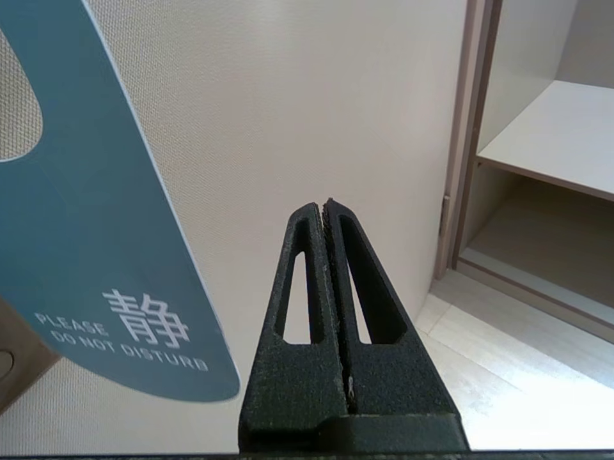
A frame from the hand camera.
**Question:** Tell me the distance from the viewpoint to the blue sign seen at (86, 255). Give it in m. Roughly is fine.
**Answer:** ~0.12 metres

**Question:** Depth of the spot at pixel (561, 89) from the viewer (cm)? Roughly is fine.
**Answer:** ~111 centimetres

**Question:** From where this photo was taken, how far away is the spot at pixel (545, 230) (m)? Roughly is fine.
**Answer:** ~1.17 metres

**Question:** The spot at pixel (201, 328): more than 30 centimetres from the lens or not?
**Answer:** no

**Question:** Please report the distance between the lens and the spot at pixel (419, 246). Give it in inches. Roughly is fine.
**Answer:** ~35 inches

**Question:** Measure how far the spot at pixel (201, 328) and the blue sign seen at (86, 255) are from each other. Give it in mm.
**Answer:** ~42 millimetres

